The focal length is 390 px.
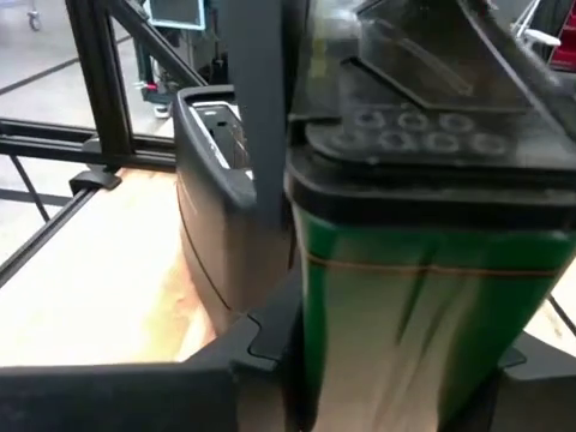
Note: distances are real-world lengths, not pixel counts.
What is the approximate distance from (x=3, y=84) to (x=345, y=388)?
341.4 centimetres

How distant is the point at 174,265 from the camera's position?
0.421 metres

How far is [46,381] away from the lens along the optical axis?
0.037 metres

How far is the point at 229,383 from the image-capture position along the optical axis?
0.035 meters

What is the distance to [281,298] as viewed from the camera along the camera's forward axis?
0.276 feet

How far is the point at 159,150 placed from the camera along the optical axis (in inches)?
23.39

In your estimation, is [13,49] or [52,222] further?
[13,49]

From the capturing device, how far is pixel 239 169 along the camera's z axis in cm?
28.1

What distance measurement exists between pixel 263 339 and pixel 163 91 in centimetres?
258.4

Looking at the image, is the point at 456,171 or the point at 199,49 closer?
the point at 456,171

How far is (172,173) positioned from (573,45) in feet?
14.829

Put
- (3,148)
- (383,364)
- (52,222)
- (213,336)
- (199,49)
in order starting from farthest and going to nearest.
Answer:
(199,49)
(3,148)
(52,222)
(213,336)
(383,364)

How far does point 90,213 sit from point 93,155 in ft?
0.395

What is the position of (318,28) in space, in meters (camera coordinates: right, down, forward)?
(0.005, -0.030, 0.061)

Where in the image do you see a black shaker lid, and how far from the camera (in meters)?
(450,186), 0.037 meters

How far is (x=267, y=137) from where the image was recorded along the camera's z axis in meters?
0.067

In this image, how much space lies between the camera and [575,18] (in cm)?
344.0

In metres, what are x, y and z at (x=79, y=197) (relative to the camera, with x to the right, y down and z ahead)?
(-0.260, -0.023, 0.514)
